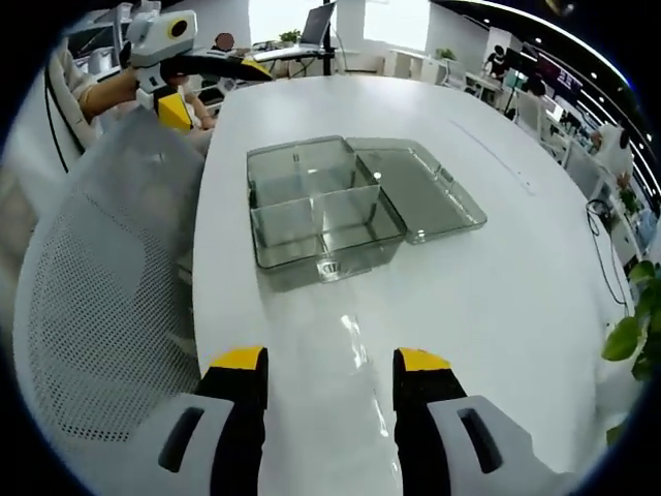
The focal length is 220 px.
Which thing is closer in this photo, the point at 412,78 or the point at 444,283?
the point at 444,283

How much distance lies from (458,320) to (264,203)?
0.23m

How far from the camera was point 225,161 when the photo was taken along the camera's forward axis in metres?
0.29

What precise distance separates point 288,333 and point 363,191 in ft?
0.43

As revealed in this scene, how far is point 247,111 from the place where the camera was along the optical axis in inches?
16.27

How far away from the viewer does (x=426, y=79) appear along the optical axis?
2481 mm

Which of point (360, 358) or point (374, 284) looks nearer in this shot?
point (360, 358)

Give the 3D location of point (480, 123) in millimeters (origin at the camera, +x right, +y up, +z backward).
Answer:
(464, 401, -470)

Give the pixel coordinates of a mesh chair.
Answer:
(104, 311)

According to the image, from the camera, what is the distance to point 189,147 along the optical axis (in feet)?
0.90

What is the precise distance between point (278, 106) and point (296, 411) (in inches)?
21.60

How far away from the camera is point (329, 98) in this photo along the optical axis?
44.8cm

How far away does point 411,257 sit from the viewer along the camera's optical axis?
203 millimetres

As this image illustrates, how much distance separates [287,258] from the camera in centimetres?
19.7

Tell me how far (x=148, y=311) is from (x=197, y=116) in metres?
1.12

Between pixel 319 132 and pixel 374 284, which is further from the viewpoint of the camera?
pixel 319 132

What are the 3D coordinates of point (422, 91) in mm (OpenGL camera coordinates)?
(336, 591, -587)

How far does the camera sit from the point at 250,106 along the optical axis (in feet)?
1.41
